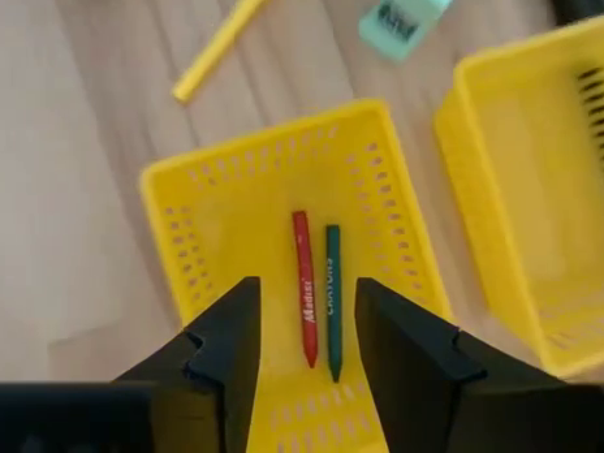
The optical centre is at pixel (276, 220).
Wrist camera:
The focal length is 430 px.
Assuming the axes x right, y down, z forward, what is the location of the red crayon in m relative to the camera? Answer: [0.017, 0.045, 0.232]
